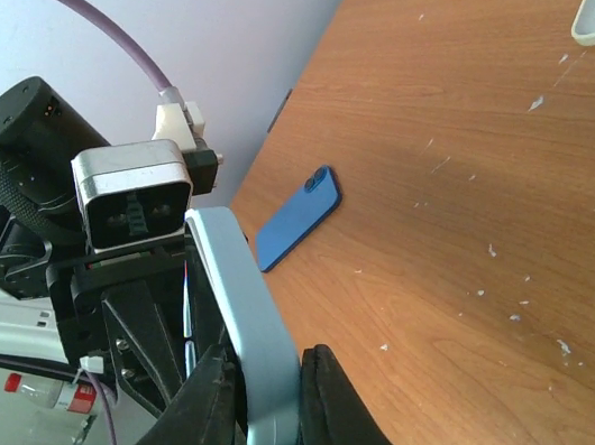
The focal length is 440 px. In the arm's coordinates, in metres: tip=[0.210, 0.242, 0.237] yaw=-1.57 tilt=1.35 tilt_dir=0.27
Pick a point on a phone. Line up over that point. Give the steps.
Phone: pixel (317, 197)
Spot straight below the gripper: (270, 361)
Gap right in the picture: about -0.182 m, after correcting for the viewing angle (in raw pixels, the point is right of the landing spot)
Gap up in the picture: about 0.319 m
Picture right, in the arm's axes = (cos(yaw), sin(yaw)) = (cos(-1.57), sin(-1.57)) = (0.001, -1.000)
Picture up, in the arm's axes = (-sin(yaw), cos(yaw)) = (1.000, 0.001)
Move = gap right * picture right + gap up * picture up = -0.182 * (0.001, -1.000) + 0.319 * (1.000, 0.001) = (0.319, 0.182) m
Target = tip + move = (0.210, 0.242) + (0.319, 0.182) = (0.529, 0.424) m
Distance to move = sqrt(0.319^2 + 0.182^2) = 0.367 m
Lined up before the move (within 0.02 m)? 0.367 >= 0.02, so no
